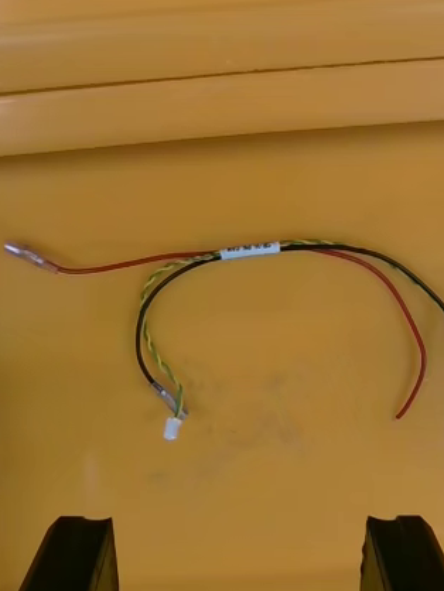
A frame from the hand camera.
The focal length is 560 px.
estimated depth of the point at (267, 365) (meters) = 0.243
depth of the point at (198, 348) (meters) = 0.241
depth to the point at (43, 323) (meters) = 0.238
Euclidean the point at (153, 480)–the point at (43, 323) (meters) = 0.092
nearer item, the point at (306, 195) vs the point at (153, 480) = point at (306, 195)
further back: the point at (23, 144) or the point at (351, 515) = point at (351, 515)
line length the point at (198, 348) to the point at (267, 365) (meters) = 0.031
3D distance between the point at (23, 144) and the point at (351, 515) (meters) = 0.229
